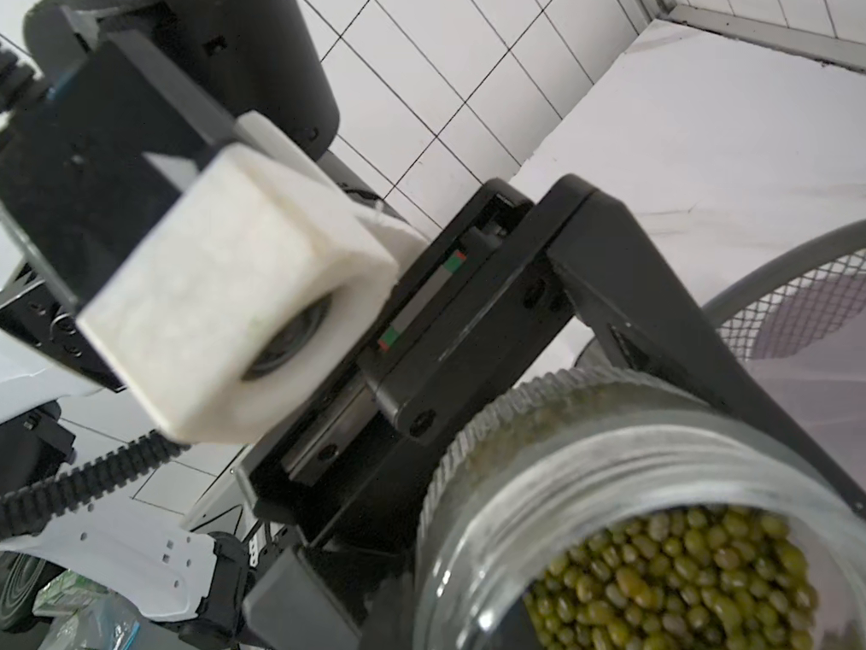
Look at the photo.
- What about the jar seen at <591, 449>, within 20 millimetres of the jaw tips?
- no
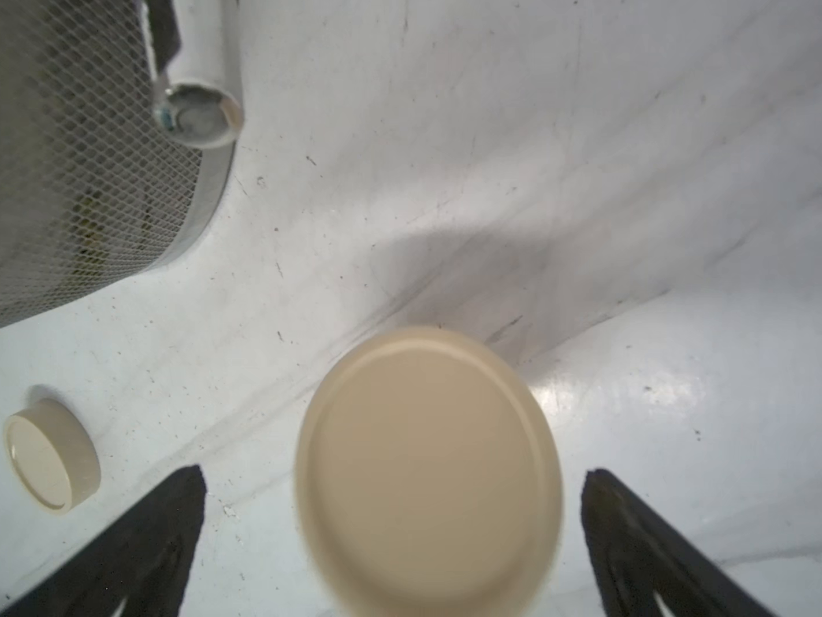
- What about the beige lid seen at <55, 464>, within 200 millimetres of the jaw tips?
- no
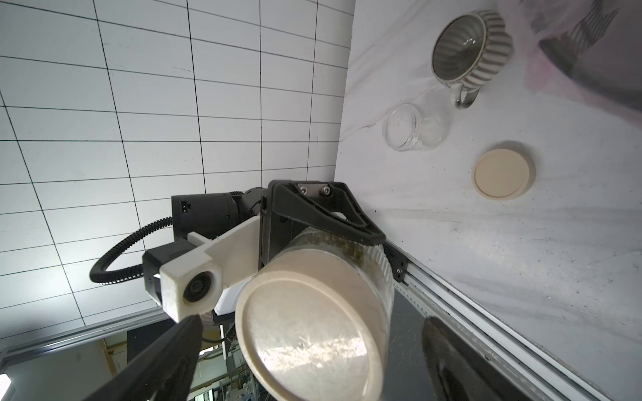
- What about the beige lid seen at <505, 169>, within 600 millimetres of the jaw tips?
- yes
